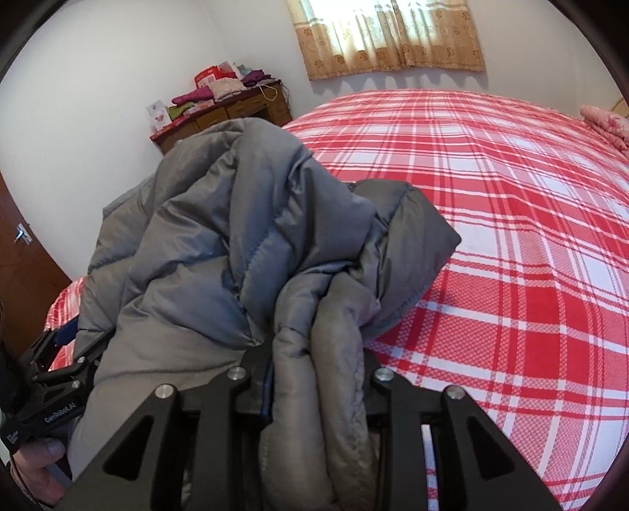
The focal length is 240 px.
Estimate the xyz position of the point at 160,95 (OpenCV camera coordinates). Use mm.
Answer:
(-1274, -1503, 1391)

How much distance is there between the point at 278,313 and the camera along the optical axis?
3.94 inches

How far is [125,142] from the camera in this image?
4.222ft

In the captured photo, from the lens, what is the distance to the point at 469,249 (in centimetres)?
18.2

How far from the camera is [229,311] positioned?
112 millimetres

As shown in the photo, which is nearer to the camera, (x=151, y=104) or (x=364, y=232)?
(x=364, y=232)

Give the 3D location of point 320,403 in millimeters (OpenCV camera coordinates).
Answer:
(4, 44, 69)

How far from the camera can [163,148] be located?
1553 millimetres

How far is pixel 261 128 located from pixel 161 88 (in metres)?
2.317

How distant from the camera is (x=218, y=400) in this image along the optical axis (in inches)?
2.44

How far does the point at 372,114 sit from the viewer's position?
0.597 m

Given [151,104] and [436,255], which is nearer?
[436,255]

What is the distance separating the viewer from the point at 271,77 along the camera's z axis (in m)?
1.838

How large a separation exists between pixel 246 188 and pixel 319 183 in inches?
1.37

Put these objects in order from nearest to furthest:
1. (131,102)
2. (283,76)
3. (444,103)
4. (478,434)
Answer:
1. (478,434)
2. (444,103)
3. (131,102)
4. (283,76)

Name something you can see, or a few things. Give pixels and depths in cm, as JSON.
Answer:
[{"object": "bed", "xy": [491, 220], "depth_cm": 19.5}, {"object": "jacket", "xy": [252, 236], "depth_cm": 11.0}]

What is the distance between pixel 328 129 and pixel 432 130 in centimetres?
26.9

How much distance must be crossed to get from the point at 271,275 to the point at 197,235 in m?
0.048
